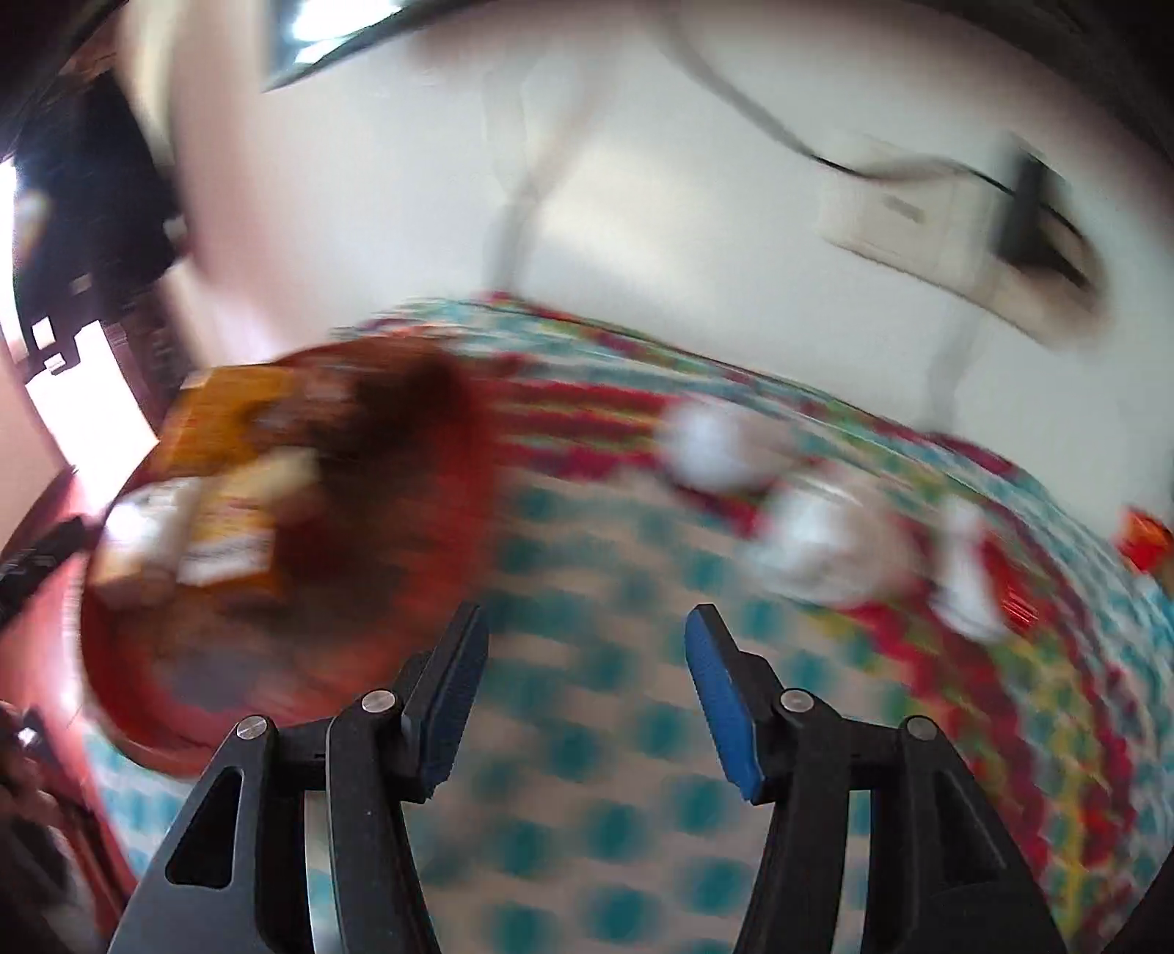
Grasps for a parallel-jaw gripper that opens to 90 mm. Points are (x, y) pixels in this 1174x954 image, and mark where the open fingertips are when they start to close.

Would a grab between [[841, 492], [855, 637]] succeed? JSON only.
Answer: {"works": true}

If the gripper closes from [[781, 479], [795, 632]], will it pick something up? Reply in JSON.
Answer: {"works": true}

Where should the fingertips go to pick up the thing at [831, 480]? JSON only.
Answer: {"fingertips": [[750, 500], [885, 613]]}

